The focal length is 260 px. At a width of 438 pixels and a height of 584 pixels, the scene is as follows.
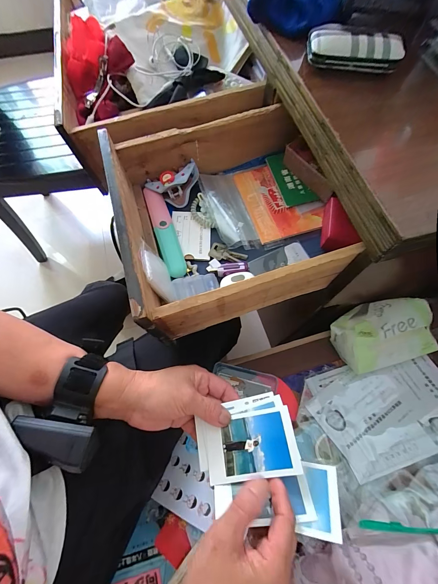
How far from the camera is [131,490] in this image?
0.952 ft

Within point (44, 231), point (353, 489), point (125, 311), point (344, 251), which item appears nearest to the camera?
point (344, 251)

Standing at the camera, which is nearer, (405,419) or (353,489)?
(353,489)

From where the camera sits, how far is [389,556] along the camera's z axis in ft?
0.93

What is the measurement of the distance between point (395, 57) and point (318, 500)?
0.47 metres

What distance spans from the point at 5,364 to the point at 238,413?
0.21 m

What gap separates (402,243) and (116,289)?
0.57 meters

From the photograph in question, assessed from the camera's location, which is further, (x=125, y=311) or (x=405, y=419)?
(x=125, y=311)

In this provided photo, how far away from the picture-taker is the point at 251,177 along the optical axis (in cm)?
43.7

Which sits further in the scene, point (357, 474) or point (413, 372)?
point (413, 372)

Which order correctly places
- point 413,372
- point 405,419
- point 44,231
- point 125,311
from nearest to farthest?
point 405,419 → point 413,372 → point 125,311 → point 44,231

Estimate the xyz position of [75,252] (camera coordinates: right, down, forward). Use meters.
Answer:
(-0.732, -0.203, 1.338)

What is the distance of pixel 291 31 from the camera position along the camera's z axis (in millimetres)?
342

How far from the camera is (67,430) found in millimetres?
224

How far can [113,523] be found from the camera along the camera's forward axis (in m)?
0.26

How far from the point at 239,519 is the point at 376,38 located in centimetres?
49.9

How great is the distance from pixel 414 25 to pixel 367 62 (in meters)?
0.13

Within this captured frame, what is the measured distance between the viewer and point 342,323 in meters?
0.44

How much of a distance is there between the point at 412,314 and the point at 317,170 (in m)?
0.26

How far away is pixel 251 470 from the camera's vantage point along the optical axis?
242mm

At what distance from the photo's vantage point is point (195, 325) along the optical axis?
0.33 metres

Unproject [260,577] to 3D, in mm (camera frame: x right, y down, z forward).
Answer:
(29, 198, 182)

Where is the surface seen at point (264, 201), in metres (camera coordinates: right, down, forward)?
(0.072, -0.144, 0.414)
